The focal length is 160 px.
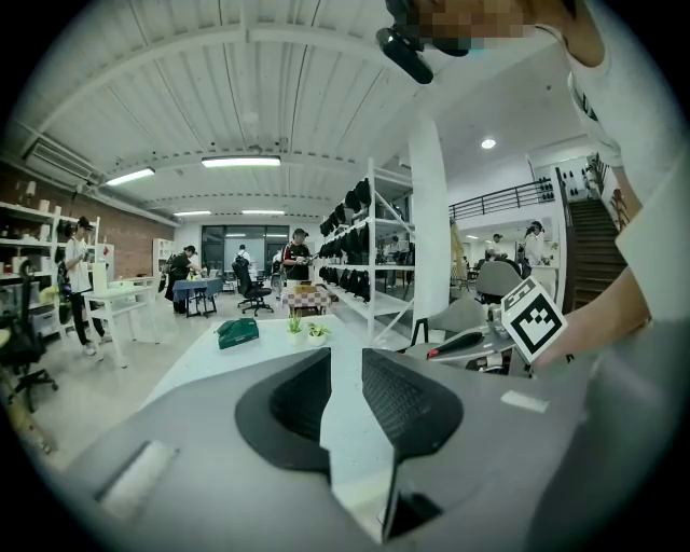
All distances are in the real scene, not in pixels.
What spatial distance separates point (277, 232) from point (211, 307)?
2753mm

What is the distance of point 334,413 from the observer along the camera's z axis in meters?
0.269

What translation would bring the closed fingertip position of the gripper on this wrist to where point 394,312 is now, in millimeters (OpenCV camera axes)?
(429, 328, 1365)

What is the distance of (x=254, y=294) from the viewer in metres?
3.014

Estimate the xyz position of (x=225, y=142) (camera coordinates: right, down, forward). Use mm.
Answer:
(-1786, -1897, 1677)

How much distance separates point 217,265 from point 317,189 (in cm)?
366.2

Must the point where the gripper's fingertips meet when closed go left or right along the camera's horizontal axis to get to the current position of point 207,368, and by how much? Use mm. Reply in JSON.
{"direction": "left", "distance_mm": 405}

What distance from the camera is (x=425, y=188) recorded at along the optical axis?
1.297 meters

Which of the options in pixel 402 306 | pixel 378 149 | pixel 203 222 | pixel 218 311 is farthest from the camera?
pixel 203 222

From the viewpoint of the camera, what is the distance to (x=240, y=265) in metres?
3.013

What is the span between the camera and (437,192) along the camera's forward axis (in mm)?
1259

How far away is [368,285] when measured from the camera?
1.333 meters

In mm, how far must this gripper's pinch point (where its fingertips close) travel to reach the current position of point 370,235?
1276

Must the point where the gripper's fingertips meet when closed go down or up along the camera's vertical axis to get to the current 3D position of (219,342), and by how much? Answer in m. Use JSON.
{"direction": "down", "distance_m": 0.185}

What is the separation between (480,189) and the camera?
203.42 inches

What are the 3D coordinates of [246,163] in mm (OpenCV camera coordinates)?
(-1416, -1521, 1818)

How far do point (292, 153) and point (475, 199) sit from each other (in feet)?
23.316

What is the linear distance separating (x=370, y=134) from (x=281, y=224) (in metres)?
3.669

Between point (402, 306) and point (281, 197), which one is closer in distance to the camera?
point (402, 306)

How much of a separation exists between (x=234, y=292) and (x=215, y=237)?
1.809 meters

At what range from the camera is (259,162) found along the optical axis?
1852 mm

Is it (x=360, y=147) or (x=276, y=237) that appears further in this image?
(x=276, y=237)

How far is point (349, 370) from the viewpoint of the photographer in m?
0.421

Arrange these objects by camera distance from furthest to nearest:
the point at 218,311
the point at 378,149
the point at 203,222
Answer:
the point at 203,222
the point at 218,311
the point at 378,149

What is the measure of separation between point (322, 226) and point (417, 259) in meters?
1.860

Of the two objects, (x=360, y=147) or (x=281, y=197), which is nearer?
(x=360, y=147)

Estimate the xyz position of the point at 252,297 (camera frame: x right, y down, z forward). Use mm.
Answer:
(-1912, 514, 3005)
